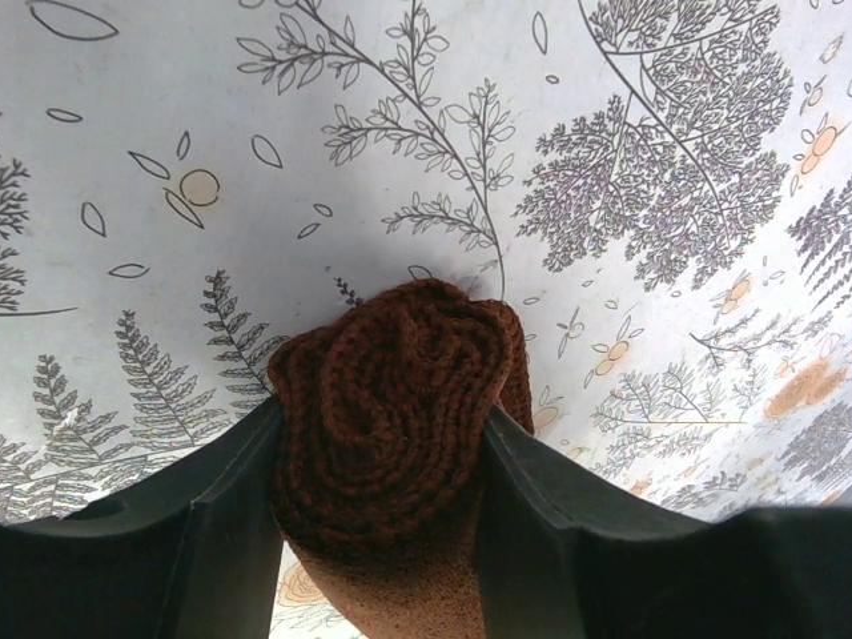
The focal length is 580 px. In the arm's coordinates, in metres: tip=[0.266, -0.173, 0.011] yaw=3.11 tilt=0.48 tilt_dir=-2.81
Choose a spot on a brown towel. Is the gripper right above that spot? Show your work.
Brown towel: pixel (392, 380)
Spot straight below the gripper: (378, 400)
Gap right in the image ~ -0.001 m
Gap up in the image ~ 0.016 m
Image right, in the arm's axes = (cos(yaw), sin(yaw)) = (cos(3.11), sin(3.11)) = (-1.000, 0.032)
Image up, in the arm's axes = (-sin(yaw), cos(yaw)) = (-0.032, -1.000)
Move = gap right * image right + gap up * image up = -0.001 * (-1.000, 0.032) + 0.016 * (-0.032, -1.000) = (0.000, -0.016) m
Goal = tip + move = (0.266, -0.173) + (0.000, -0.016) = (0.266, -0.189) m
Length of the move = sqrt(0.000**2 + (-0.016)**2) = 0.016 m
Lined up (within 0.02 m)? 0.016 < 0.02, so yes
